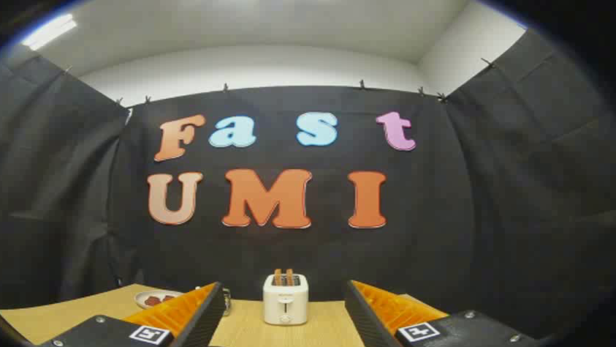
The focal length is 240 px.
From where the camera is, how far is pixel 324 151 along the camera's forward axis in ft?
3.55

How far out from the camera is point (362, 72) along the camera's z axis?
4.715 feet

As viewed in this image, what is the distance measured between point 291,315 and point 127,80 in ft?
7.01

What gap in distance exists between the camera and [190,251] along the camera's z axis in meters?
0.96

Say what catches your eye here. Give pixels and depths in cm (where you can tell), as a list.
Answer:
- cream toaster (286,299): 57.5 cm
- small plate (157,299)

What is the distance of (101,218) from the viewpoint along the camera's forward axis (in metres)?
0.92

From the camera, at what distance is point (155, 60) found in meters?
1.47

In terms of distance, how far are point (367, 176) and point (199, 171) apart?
792 millimetres

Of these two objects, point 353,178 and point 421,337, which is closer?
point 421,337

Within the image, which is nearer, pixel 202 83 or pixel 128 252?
pixel 128 252

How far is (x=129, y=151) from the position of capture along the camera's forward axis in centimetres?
110.1

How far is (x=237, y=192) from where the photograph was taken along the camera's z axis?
104.4 cm

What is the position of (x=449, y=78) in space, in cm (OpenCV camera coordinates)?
(87.9, -69.1, 116.6)

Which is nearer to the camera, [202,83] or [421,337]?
[421,337]

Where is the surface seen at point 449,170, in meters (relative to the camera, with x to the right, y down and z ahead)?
(0.701, -0.042, 1.040)

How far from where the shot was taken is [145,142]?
1144 mm

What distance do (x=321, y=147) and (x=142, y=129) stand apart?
1.05 meters

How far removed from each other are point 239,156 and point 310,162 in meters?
0.34
